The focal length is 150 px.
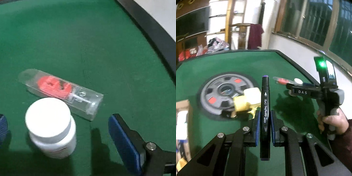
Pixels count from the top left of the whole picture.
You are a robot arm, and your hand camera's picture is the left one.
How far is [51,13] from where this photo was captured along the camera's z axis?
327 millimetres

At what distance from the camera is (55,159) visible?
132 mm

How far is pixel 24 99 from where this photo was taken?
0.171 metres

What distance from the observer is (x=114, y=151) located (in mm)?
141

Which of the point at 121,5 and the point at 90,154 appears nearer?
the point at 90,154

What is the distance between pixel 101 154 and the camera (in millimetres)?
139

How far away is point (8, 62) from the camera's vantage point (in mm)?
212

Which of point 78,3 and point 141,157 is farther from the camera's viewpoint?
point 78,3

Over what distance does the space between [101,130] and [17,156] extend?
0.091 meters

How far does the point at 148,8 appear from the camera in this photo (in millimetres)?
1157

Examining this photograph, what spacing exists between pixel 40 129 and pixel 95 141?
7.7 cm

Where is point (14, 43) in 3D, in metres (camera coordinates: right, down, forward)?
(-0.133, -0.081, 0.243)

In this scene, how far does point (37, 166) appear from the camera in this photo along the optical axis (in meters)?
0.125

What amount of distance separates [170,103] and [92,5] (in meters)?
0.319

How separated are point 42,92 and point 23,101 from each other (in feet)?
0.098

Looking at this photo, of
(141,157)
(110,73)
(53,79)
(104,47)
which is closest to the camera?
(141,157)

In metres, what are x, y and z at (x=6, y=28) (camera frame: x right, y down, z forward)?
(-0.178, -0.134, 0.282)

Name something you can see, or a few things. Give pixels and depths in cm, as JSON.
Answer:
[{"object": "white pill bottle", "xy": [51, 129], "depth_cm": 8.6}]
